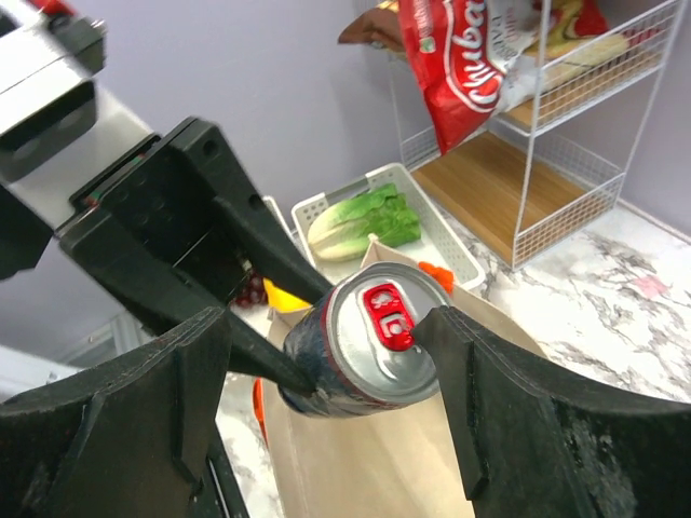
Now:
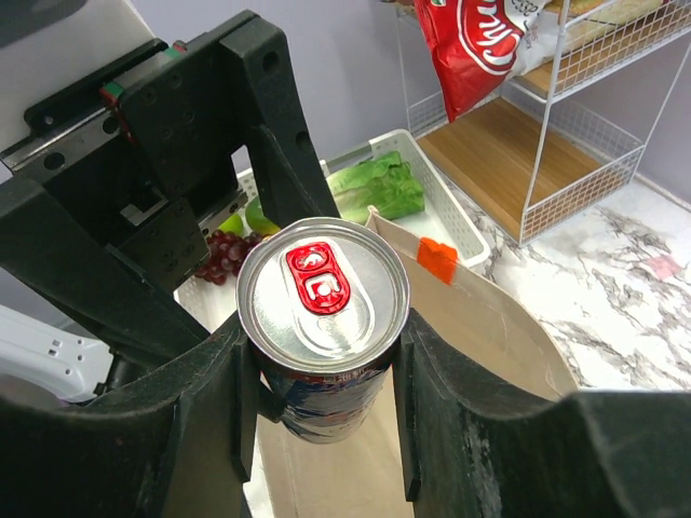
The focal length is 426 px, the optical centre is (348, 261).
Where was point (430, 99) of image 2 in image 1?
[422, 134]
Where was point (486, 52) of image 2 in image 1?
[472, 92]
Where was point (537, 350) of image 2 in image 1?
hidden
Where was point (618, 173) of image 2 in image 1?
[601, 199]
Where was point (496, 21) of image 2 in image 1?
[480, 65]
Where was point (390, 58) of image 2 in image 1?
[383, 98]
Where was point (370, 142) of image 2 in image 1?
[367, 176]
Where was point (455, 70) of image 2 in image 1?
[444, 109]
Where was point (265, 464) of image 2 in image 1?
[278, 482]
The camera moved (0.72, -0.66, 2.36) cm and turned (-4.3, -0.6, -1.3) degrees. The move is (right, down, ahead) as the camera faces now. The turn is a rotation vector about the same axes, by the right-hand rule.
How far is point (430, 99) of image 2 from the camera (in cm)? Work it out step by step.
Match in image 1: (422, 134)
Lens distortion: small
Corrected for the turn = (422, 134) rotated by (4.3, 0.6, 1.3) degrees = (432, 100)
Parallax in x = 432 - 430 = 2 px, too small to triangulate
Estimated depth ~ 82.8 cm
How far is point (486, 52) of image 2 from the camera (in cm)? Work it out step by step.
Match in image 1: (472, 92)
Lens distortion: small
Corrected for the turn = (472, 92) rotated by (4.3, 0.6, 1.3) degrees = (485, 56)
Parallax in y = 56 - 52 = 4 px, too small to triangulate
Estimated depth ~ 40.5 cm
